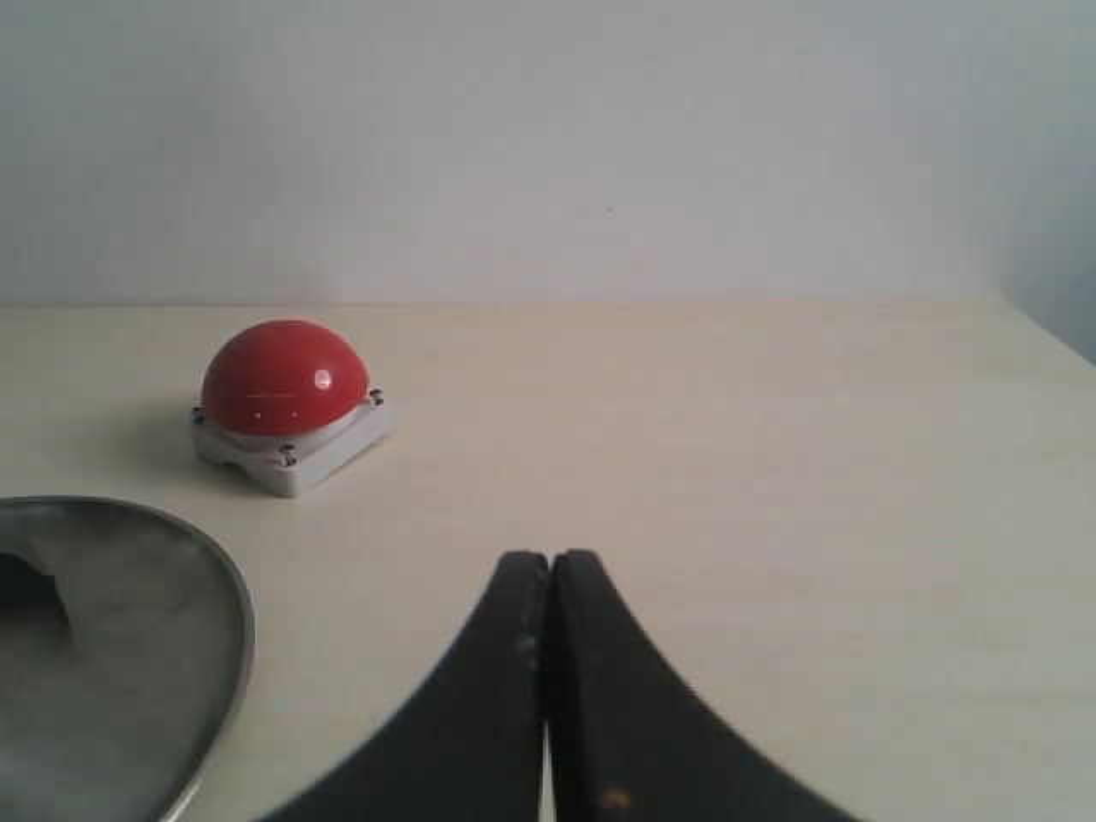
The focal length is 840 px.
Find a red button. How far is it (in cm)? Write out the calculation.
Pixel: (283, 377)
Opposite edges: (206, 378), (367, 378)
Apparent span = 367 - 206 = 161 px
Real span: about 8.4 cm
Depth = focal length * real span / apparent span = 840 * 8.4 / 161 = 43.8 cm
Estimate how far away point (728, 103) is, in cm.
60.1
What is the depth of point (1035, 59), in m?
0.591
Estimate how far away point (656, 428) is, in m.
0.513
